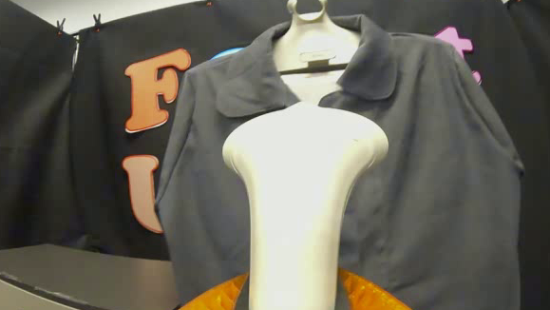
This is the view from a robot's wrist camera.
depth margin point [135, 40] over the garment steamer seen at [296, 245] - 108.4 cm
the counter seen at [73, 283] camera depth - 42.0 cm
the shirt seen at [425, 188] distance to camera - 32.5 cm
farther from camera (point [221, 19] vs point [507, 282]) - Point [221, 19]
